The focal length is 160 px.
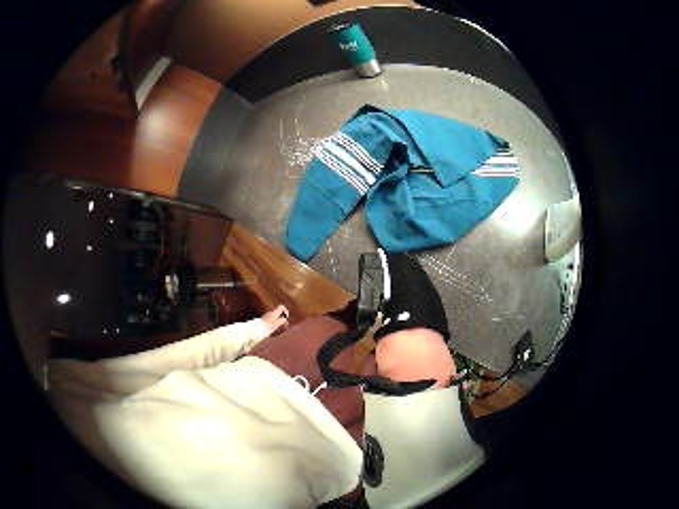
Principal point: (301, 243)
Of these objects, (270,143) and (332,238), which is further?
(270,143)

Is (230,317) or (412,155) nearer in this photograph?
(412,155)

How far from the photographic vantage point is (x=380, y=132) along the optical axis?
0.711ft

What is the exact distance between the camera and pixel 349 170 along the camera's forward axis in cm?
28.4

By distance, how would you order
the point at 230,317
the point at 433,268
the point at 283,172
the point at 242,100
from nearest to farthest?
the point at 433,268, the point at 283,172, the point at 242,100, the point at 230,317

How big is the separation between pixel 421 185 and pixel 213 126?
2.905ft

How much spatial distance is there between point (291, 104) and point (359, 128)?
414 mm

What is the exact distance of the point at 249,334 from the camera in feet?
1.296

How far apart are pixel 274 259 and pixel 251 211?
1160mm

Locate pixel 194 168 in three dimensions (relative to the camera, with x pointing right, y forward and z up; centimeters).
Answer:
(-52.3, 66.9, 36.7)

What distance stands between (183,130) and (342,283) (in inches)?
35.46

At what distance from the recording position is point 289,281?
5.056 feet

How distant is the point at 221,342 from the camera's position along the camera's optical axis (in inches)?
13.08

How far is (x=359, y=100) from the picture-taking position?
12.91 inches

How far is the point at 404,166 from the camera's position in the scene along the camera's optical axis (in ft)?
0.767

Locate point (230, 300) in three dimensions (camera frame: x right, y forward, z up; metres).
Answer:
(-0.780, 1.663, -0.624)

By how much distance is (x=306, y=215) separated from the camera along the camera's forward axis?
374 millimetres

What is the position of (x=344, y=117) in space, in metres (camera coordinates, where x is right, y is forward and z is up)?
(0.113, 0.353, 0.328)

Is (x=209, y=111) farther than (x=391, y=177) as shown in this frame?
Yes

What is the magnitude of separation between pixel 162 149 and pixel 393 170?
89.1 centimetres

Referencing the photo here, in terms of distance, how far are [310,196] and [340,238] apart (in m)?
0.114

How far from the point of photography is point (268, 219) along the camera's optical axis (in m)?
0.499

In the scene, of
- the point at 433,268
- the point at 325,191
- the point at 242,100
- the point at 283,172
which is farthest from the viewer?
the point at 242,100
